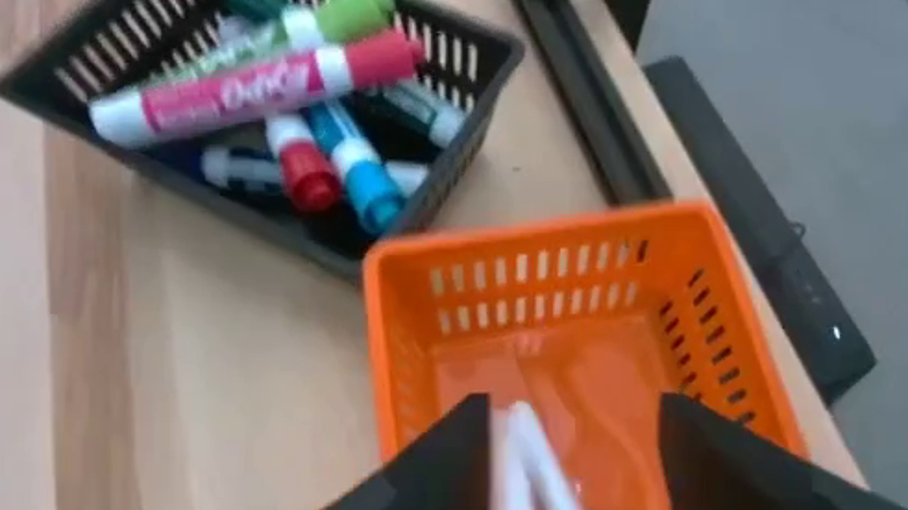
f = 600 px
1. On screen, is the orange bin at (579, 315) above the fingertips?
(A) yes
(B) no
A
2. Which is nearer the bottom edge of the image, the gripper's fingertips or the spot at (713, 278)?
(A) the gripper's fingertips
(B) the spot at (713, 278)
A
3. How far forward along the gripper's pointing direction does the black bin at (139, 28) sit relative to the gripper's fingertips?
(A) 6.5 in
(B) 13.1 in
A
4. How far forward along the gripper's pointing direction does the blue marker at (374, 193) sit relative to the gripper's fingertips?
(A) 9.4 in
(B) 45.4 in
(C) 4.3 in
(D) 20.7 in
C
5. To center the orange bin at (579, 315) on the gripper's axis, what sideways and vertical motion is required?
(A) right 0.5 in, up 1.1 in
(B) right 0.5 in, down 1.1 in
B
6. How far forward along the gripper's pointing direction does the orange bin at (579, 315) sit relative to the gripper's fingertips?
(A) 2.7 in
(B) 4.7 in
B
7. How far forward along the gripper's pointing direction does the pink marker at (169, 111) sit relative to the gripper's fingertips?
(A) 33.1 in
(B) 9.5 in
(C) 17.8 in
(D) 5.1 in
D
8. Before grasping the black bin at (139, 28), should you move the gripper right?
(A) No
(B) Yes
A
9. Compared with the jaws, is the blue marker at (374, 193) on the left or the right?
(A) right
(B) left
B
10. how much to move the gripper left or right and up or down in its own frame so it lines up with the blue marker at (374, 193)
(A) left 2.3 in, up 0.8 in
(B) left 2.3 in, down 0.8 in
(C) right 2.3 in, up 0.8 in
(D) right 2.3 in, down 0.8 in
A
